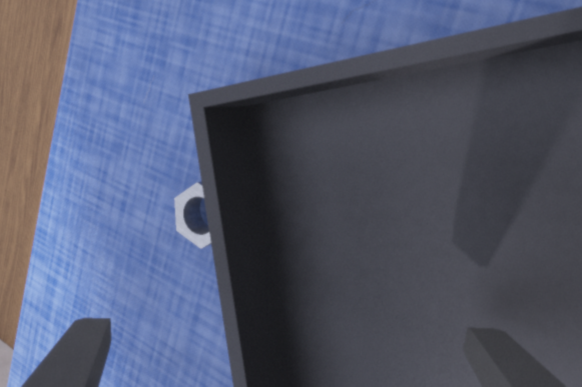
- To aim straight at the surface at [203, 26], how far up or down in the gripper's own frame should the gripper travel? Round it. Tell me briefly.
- 5 centimeters up relative to the gripper axis.
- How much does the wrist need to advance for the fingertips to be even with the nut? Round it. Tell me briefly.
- Something like 5 centimeters.
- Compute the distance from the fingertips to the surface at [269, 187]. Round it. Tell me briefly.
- It measures 4 centimeters.
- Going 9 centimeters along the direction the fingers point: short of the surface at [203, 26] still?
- no
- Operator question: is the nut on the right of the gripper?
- no
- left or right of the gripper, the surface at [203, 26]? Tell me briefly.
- Left, I think.
